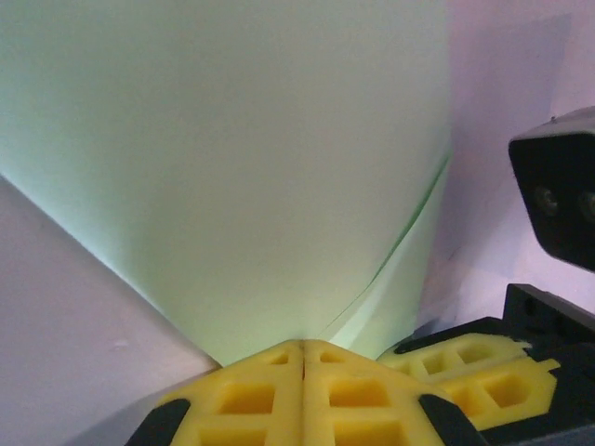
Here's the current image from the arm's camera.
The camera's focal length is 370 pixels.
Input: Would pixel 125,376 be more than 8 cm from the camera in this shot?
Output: No.
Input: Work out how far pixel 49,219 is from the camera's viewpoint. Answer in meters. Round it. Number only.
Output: 0.05
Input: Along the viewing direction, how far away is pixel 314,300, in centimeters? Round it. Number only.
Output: 9
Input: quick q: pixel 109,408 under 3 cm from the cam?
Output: No.
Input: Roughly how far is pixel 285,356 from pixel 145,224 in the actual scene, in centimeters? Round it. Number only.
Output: 4
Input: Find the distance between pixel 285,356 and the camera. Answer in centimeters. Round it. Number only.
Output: 8
